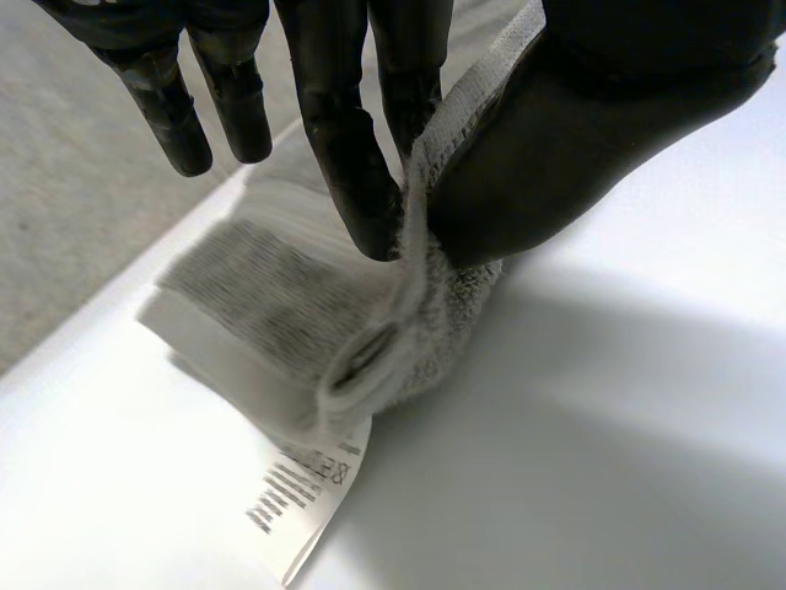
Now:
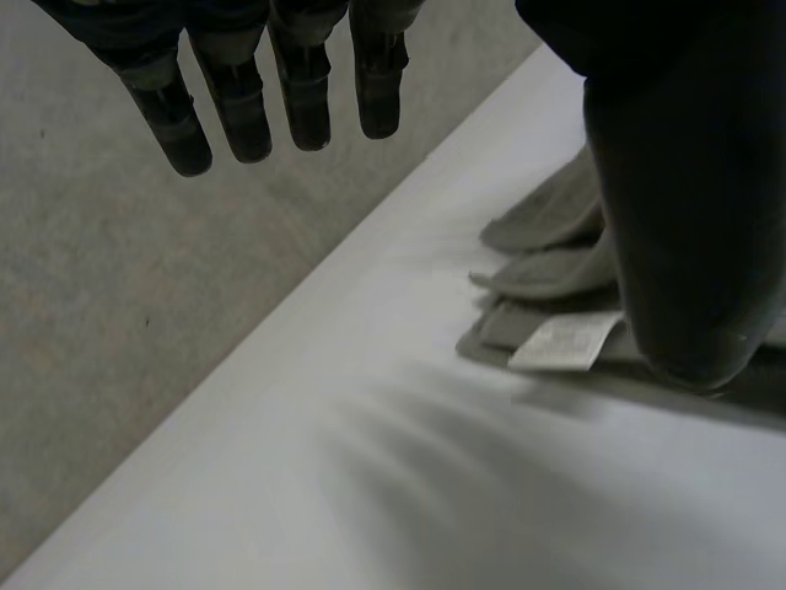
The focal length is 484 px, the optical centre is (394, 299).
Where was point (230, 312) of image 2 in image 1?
[125, 224]
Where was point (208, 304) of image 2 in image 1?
[98, 212]
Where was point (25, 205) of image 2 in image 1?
out of view
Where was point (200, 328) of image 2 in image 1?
[89, 239]
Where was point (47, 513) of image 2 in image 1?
out of view
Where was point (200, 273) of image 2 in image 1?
[88, 177]
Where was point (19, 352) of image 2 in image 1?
out of view
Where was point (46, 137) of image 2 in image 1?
out of view
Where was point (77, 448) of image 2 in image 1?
out of view
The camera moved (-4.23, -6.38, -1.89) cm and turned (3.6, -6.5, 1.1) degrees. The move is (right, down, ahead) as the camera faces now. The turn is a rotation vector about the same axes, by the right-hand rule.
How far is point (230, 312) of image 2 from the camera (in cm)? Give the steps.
Same point in image 1: (125, 224)
Lens distortion: small
With the camera's turn undone = (125, 224) rotated by (-3.6, 6.5, -1.1) degrees = (193, 262)
Shift in y = 262 - 312 = -50 px
Pixels from centre = 262 - 299 = -37 px
Depth = (focal length × move down - pixels from centre × move ahead) / shift = (484 × (-6.38) - (-37) × (-1.89)) / (-50) = (-3087.92 - 69.93) / (-50) = -3157.85 / (-50) = 63.2 cm
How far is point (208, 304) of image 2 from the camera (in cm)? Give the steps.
Same point in image 1: (98, 212)
Lens distortion: small
With the camera's turn undone = (98, 212) rotated by (-3.6, 6.5, -1.1) degrees = (170, 252)
Shift in y = 252 - 304 = -52 px
Pixels from centre = 252 - 299 = -47 px
Depth = (focal length × move down - pixels from centre × move ahead) / shift = (484 × (-6.38) - (-47) × (-1.89)) / (-52) = (-3087.92 - 88.83) / (-52) = -3176.75 / (-52) = 61.1 cm
